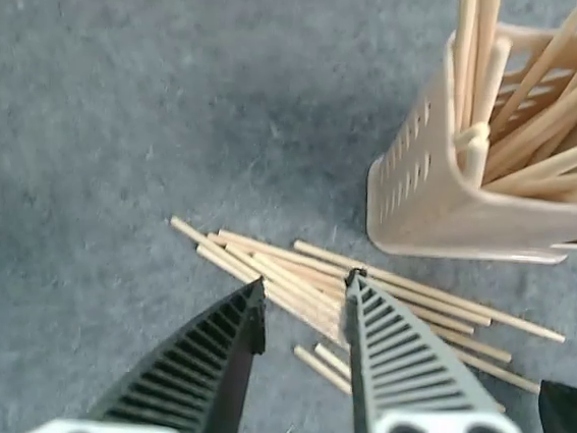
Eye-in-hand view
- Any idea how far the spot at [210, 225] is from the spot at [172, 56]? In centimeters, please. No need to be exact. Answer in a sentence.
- My estimate is 14 cm.
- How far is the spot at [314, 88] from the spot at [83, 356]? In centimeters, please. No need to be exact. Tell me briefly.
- Close to 25 cm.
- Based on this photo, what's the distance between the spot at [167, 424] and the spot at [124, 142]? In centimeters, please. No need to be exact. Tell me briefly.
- Close to 29 cm.
